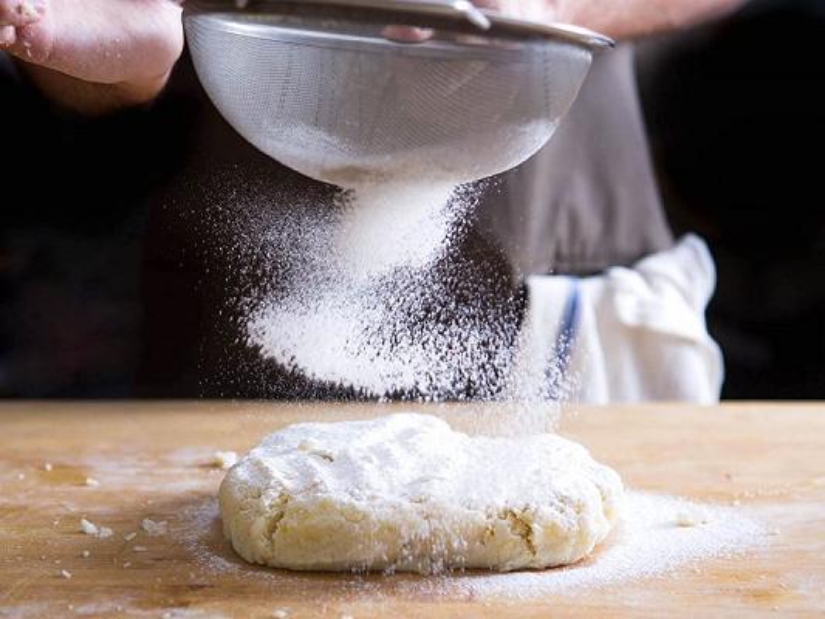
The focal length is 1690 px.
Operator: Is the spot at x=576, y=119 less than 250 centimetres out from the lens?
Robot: yep
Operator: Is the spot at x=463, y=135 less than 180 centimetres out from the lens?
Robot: yep
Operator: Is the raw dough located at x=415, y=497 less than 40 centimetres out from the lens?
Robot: nope
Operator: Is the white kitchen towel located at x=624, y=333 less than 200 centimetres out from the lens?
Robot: yep
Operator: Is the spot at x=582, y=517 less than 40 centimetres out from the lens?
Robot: nope
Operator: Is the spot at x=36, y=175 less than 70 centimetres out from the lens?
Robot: nope
